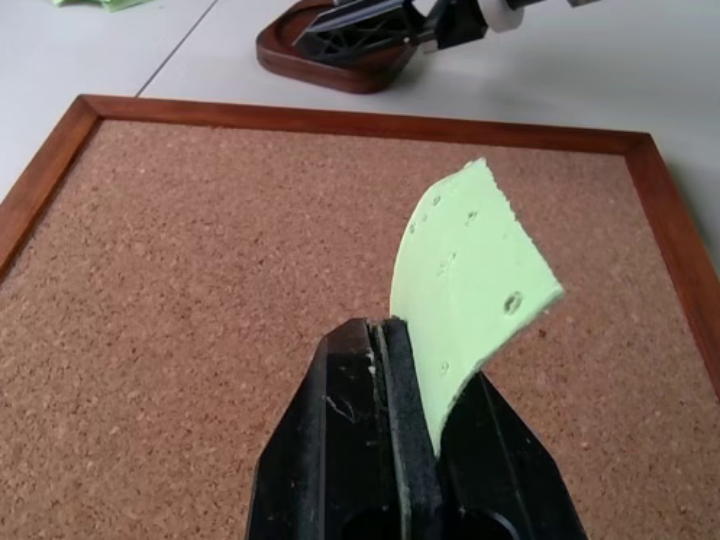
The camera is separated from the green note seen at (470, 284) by 7.2cm.
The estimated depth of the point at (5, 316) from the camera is 20.0cm.
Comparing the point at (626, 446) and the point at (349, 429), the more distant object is the point at (626, 446).
